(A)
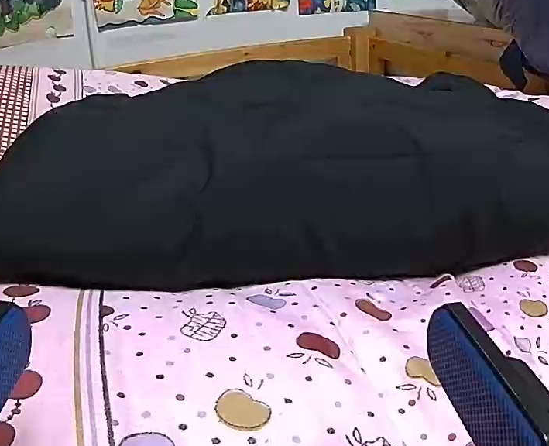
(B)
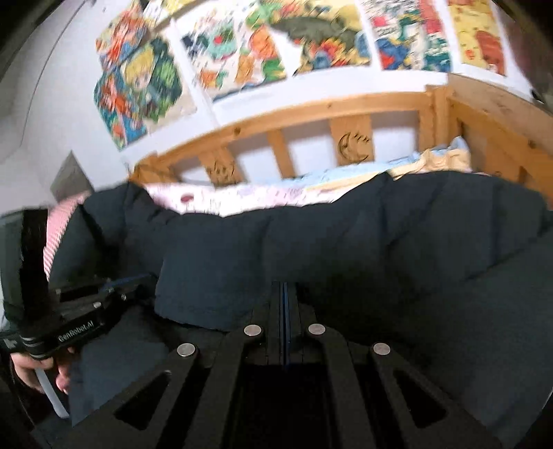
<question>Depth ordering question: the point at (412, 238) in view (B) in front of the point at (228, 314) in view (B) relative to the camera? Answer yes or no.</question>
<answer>yes</answer>
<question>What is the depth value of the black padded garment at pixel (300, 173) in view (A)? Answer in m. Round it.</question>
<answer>0.25 m</answer>
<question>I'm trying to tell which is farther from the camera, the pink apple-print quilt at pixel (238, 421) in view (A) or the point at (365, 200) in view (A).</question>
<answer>the point at (365, 200) in view (A)</answer>
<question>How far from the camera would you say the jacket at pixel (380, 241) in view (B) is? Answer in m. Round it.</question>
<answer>0.11 m</answer>
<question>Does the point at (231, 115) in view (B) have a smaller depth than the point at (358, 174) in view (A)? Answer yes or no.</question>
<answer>no</answer>
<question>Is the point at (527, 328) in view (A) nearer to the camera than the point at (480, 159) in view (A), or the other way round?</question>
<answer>the point at (527, 328) in view (A)</answer>
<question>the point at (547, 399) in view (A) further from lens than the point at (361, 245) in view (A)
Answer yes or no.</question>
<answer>no</answer>
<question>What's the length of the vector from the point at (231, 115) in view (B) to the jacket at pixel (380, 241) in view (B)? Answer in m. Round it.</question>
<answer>0.66 m</answer>
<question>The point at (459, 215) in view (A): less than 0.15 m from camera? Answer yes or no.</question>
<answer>no</answer>
